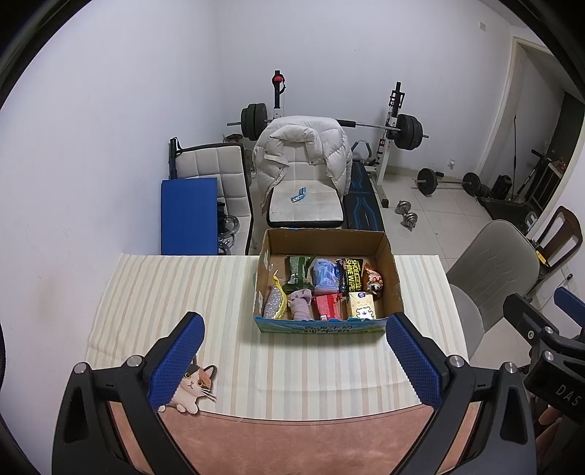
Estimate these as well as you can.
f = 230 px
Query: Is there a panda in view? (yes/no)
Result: No.
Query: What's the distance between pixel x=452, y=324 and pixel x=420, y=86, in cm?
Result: 181.7 cm.
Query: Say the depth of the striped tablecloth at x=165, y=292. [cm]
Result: 54.0 cm.
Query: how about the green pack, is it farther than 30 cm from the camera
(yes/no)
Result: Yes.
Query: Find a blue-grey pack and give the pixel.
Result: x=325, y=276
